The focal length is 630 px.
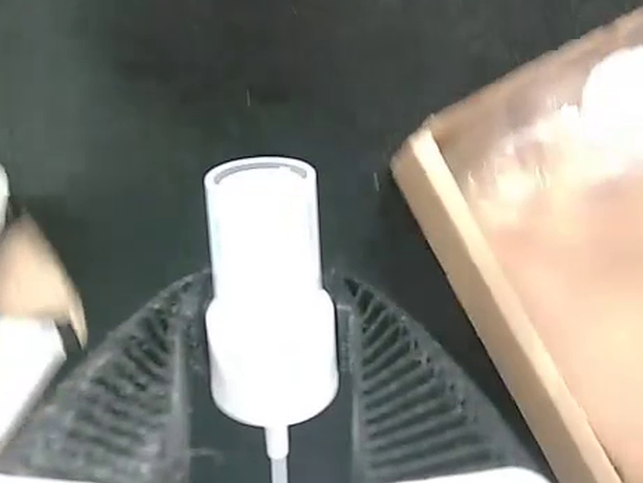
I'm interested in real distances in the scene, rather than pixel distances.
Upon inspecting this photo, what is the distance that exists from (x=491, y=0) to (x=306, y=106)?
9.0 cm

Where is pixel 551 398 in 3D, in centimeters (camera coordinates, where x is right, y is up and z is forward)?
(7.0, -4.8, 19.8)

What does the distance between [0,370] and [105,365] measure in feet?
0.542

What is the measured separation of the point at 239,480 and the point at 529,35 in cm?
21.4

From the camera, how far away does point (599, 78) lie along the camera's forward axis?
9.96 inches

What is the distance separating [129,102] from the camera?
0.833 feet

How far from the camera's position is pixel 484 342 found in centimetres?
24.5

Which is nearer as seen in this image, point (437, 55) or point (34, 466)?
point (34, 466)

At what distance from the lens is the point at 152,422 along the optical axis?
92 mm

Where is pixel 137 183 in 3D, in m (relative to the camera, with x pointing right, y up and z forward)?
(-0.074, 0.023, 0.252)

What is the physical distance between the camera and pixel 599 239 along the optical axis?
0.260 meters

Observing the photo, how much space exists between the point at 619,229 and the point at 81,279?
216 mm

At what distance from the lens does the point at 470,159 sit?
0.840ft

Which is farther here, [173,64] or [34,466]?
[173,64]

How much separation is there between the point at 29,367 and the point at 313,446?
0.112 meters

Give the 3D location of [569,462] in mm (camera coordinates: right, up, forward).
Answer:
(83, -73, 218)

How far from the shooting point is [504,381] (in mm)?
255

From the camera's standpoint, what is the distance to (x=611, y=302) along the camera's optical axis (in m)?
0.259

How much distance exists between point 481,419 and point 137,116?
0.203 meters

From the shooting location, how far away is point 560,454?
0.736ft

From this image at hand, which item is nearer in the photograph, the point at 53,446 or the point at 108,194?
the point at 53,446
